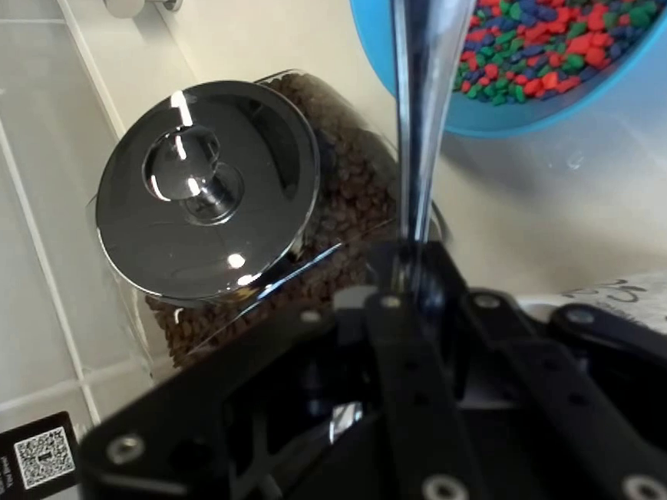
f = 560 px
Query: In the real world, how wide is the shiny lid (metres)? Answer in a sentence.
Result: In reality, the shiny lid is 0.126 meters wide.
Query: Q: distance between the shiny lid at (207, 194) and the blue bowl at (480, 119) (metres)? Answer in a sentence.
Result: The distance separating the shiny lid at (207, 194) and the blue bowl at (480, 119) is roughly 0.142 meters.
Query: Need depth of the blue bowl from the camera. Give it in metres. Answer in a sentence.
Result: The distance between the lens and the blue bowl is 0.266 meters.
